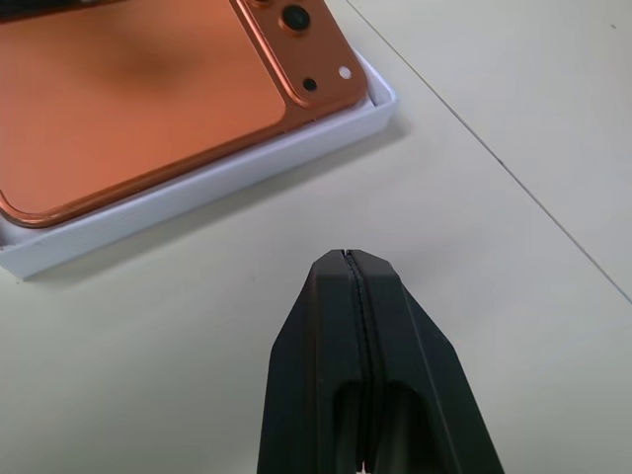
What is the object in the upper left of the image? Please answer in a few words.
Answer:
An orange smartphone in a white box
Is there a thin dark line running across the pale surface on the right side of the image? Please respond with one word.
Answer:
Yes
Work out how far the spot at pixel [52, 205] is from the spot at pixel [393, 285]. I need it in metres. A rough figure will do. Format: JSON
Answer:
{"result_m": 0.12}
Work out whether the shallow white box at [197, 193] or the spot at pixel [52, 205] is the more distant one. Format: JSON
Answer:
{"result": "shallow white box at [197, 193]"}
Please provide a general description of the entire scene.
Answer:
An orange smartphone lies with its back facing up in a shallow white box at the upper left, resting on a pale surface. The dark jaws of a gripper extend into view from the bottom of the image and appear to be closed. A thin dark line runs diagonally across the surface on the right.
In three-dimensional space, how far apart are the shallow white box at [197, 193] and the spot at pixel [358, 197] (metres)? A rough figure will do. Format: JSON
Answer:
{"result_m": 0.07}
